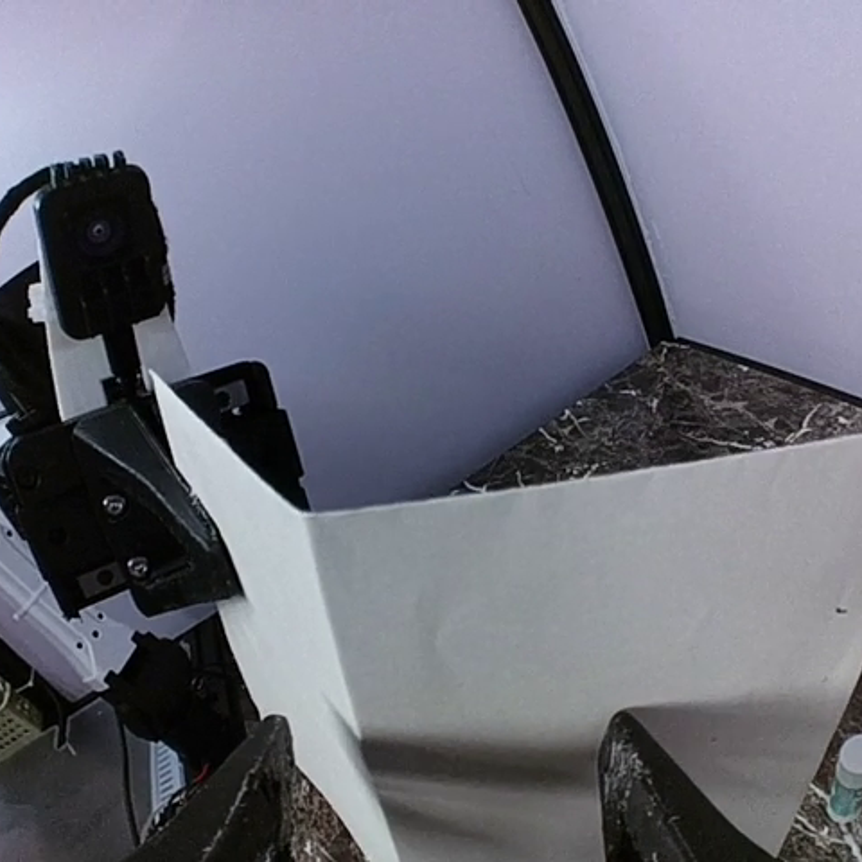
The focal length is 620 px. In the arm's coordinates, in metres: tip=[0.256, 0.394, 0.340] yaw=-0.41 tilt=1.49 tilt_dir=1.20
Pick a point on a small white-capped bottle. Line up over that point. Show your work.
Small white-capped bottle: at (859, 762)
Where the gripper would land: (446, 745)
Gap right in the picture ≈ 0.128 m
Gap up in the picture ≈ 0.062 m, ignoring height (the point only appears below the landing spot because of the viewpoint)
Picture right, in the arm's axes = (cos(yaw), sin(yaw)) = (cos(-0.41), sin(-0.41)) = (0.917, -0.399)
Picture up, in the arm's axes = (-sin(yaw), cos(yaw)) = (0.399, 0.917)
Move = gap right × picture right + gap up × picture up = 0.128 × (0.917, -0.399) + 0.062 × (0.399, 0.917) = (0.142, 0.006) m
Target = tip + move = (0.256, 0.394) + (0.142, 0.006) = (0.398, 0.400) m
Length of the move = √(0.142² + 0.006²) = 0.142 m
Lined up to begin with (within 0.02 m)? 0.142 ≥ 0.02, so no
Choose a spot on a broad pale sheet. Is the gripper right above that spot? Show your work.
Broad pale sheet: at (448, 647)
Where the gripper would land: (446, 745)
Gap right in the picture ≈ 0.011 m
Gap up in the picture ≈ 0.000 m
Picture right, in the arm's axes = (cos(yaw), sin(yaw)) = (cos(-0.41), sin(-0.41)) = (0.917, -0.399)
Picture up, in the arm's axes = (-sin(yaw), cos(yaw)) = (0.399, 0.917)
Move = gap right × picture right + gap up × picture up = 0.011 × (0.917, -0.399) + 0.000 × (0.399, 0.917) = (0.010, -0.004) m
Target = tip + move = (0.256, 0.394) + (0.010, -0.004) = (0.266, 0.390) m
Length of the move = √(0.010² + (-0.004)²) = 0.011 m
Lined up (within 0.02 m)? 0.011 < 0.02, so yes
